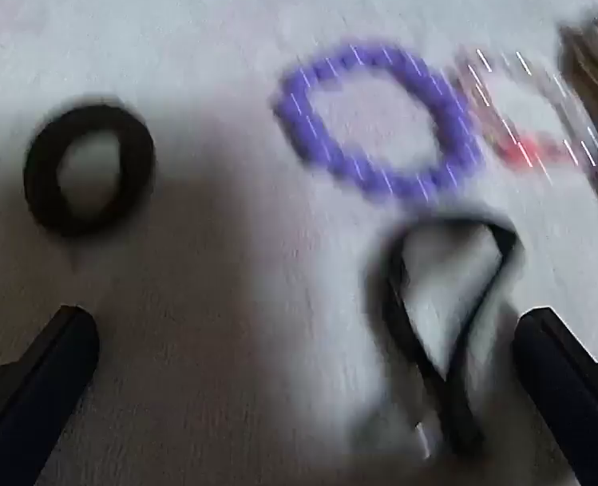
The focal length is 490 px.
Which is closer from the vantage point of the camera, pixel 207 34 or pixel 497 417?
pixel 497 417

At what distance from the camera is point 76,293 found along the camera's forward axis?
10.8 cm

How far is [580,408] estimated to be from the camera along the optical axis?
77mm

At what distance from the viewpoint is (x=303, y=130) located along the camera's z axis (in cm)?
13.0

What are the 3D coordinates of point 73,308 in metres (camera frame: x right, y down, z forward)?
(-0.048, 0.015, 0.097)

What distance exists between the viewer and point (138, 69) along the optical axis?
0.14 m

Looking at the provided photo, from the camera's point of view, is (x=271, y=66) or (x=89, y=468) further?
(x=271, y=66)

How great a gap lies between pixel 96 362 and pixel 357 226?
2.74 inches

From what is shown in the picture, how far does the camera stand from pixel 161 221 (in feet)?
0.39

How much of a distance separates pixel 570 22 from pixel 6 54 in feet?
0.72

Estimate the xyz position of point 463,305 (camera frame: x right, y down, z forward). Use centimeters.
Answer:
(3.9, 1.6, 11.2)

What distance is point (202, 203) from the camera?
0.12 m

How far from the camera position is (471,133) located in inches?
5.21

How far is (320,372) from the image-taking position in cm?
10.4

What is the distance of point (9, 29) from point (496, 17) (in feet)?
0.60

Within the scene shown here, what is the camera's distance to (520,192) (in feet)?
0.42

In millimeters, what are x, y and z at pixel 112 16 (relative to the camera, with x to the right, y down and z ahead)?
(-66, -77, 150)

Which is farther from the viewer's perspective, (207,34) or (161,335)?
(207,34)

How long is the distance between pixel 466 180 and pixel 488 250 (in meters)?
0.02

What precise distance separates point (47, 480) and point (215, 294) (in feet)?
0.19

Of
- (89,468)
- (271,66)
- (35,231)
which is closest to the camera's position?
(89,468)

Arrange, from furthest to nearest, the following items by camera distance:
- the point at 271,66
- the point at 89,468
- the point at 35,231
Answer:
1. the point at 271,66
2. the point at 35,231
3. the point at 89,468
